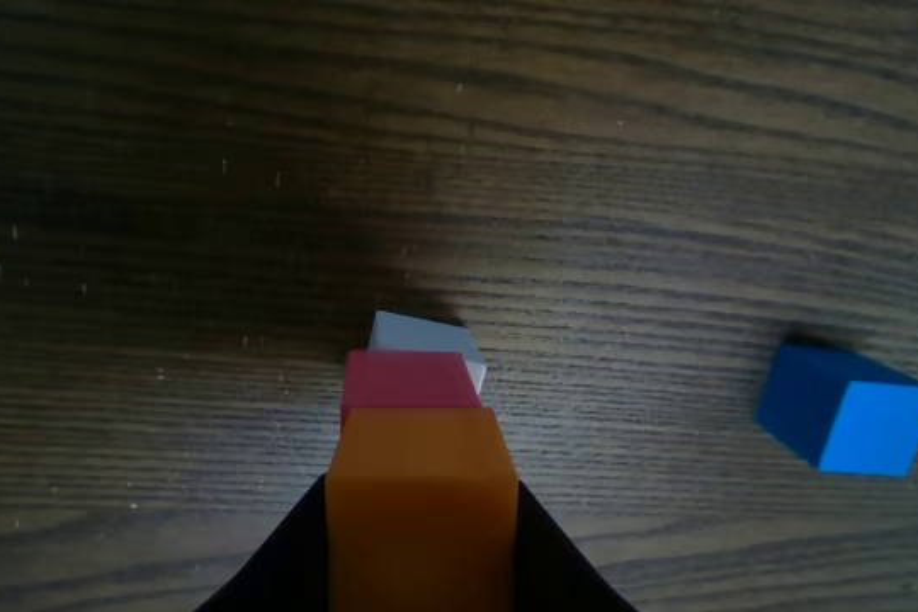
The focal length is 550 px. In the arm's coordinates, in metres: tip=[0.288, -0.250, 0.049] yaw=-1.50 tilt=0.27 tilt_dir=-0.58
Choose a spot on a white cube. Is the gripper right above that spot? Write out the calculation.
White cube: pixel (430, 334)
Going straight down, the gripper lands at: (416, 511)
Gap right in the image ≈ 0.009 m
Gap up in the image ≈ 0.015 m
Image right, in the arm's axes = (cos(yaw), sin(yaw)) = (cos(-1.50), sin(-1.50)) = (0.071, -0.997)
Image up, in the arm's axes = (-sin(yaw), cos(yaw)) = (0.997, 0.071)
Move = gap right × image right + gap up × image up = 0.009 × (0.071, -0.997) + 0.015 × (0.997, 0.071) = (0.016, -0.008) m
New position = tip + move = (0.288, -0.250) + (0.016, -0.008) = (0.304, -0.258) m
Length of the move = √(0.016² + (-0.008)²) = 0.018 m
Lined up (within 0.02 m)? 0.018 < 0.02, so yes
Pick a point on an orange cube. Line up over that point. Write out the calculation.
Orange cube: pixel (422, 493)
Going straight down, the gripper lands at: (416, 511)
Gap right in the image ≈ -0.001 m
Gap up in the image ≈ 0.013 m
Image right, in the arm's axes = (cos(yaw), sin(yaw)) = (cos(-1.50), sin(-1.50)) = (0.071, -0.997)
Image up, in the arm's axes = (-sin(yaw), cos(yaw)) = (0.997, 0.071)
Move = gap right × image right + gap up × image up = -0.001 × (0.071, -0.997) + 0.013 × (0.997, 0.071) = (0.013, 0.002) m
New position = tip + move = (0.288, -0.250) + (0.013, 0.002) = (0.301, -0.248) m
Length of the move = √(0.013² + 0.002²) = 0.013 m
Lined up already (within 0.02 m)? 0.013 < 0.02, so yes
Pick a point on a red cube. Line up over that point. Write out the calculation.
Red cube: pixel (410, 381)
Going straight down, the gripper lands at: (416, 511)
Gap right in the image ≈ 0.000 m
Gap up in the image ≈ 0.016 m
Image right, in the arm's axes = (cos(yaw), sin(yaw)) = (cos(-1.50), sin(-1.50)) = (0.071, -0.997)
Image up, in the arm's axes = (-sin(yaw), cos(yaw)) = (0.997, 0.071)
Move = gap right × image right + gap up × image up = 0.000 × (0.071, -0.997) + 0.016 × (0.997, 0.071) = (0.016, 0.001) m
New position = tip + move = (0.288, -0.250) + (0.016, 0.001) = (0.304, -0.249) m
Length of the move = √(0.016² + 0.001²) = 0.016 m
Lined up already (within 0.02 m)? 0.016 < 0.02, so yes
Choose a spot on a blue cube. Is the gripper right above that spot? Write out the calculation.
Blue cube: pixel (847, 405)
Going straight down, the gripper lands at: (416, 511)
Gap right in the image ≈ 0.112 m
Gap up in the image ≈ -0.001 m
Image right, in the arm's axes = (cos(yaw), sin(yaw)) = (cos(-1.50), sin(-1.50)) = (0.071, -0.997)
Image up, in the arm's axes = (-sin(yaw), cos(yaw)) = (0.997, 0.071)
Move = gap right × image right + gap up × image up = 0.112 × (0.071, -0.997) + (-0.001) × (0.997, 0.071) = (0.007, -0.112) m
New position = tip + move = (0.288, -0.250) + (0.007, -0.112) = (0.295, -0.362) m
Length of the move = √(0.007² + (-0.112)²) = 0.112 m
Lined up (within 0.02 m)? 0.112 ≥ 0.02, so no
